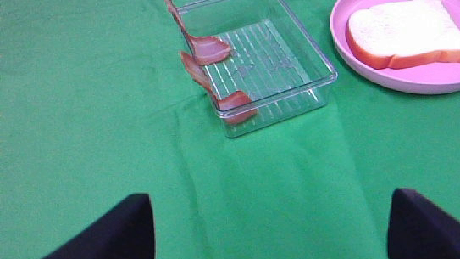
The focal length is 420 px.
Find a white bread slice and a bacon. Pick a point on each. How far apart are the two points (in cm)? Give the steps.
White bread slice: at (409, 33), depth ≈ 50.5 cm
Bacon: at (209, 50), depth ≈ 53.3 cm
Gap across the image ≈ 24.5 cm
Depth gap = 53.3 − 50.5 = 2.8 cm
Total distance = √(gap across the image² + depth gap²) = √(24.5² + 2.8²) = 24.7 cm
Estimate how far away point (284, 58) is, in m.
0.52
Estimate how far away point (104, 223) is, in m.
0.10
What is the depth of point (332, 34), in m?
0.50
